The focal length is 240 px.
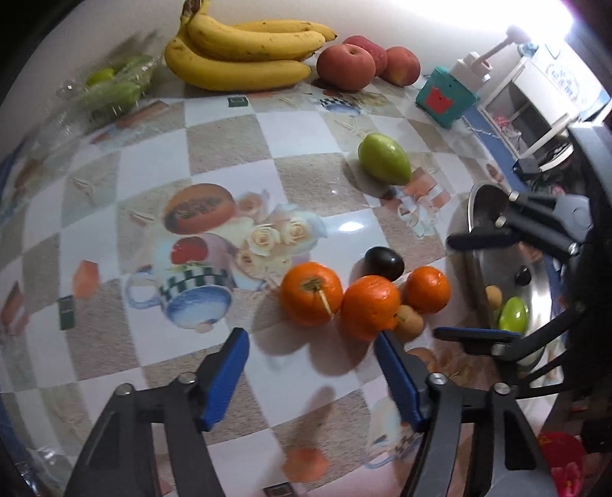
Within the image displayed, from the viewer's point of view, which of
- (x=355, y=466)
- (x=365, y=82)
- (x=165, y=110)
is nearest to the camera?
(x=355, y=466)

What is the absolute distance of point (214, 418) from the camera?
0.205ft

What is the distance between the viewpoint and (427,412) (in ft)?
0.20

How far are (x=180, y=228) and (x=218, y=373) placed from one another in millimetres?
109

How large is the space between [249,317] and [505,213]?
0.35 meters

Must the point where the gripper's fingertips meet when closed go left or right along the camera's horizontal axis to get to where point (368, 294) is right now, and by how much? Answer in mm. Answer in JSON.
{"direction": "right", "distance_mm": 33}

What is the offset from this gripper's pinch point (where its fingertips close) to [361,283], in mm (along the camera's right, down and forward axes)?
(30, -26, 3)

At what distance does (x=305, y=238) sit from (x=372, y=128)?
0.543 feet

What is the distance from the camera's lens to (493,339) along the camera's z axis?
0.10 meters

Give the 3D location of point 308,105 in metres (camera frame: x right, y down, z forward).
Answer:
(-0.002, -0.175, 0.208)

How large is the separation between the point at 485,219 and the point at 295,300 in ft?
0.91

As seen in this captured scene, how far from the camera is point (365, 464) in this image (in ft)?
0.41

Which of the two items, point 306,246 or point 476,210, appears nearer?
point 306,246

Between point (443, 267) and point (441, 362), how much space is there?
0.09 metres

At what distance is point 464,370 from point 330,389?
0.14 m

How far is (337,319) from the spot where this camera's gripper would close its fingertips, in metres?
0.03

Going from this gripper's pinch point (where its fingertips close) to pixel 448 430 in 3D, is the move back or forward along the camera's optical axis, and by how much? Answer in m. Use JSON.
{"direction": "back", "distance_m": 0.083}

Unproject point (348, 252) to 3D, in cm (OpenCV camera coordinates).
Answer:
(2.8, -1.2, 17.1)

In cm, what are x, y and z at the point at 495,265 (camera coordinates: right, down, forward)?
(22.6, -0.4, 22.2)

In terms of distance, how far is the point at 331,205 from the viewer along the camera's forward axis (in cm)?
17.9

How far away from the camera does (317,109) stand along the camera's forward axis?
0.687 feet

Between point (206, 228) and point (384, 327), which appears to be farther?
point (206, 228)

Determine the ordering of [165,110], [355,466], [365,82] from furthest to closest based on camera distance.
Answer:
1. [365,82]
2. [165,110]
3. [355,466]

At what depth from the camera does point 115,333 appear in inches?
4.40

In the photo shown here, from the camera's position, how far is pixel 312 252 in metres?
0.16

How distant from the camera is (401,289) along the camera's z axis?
174 millimetres
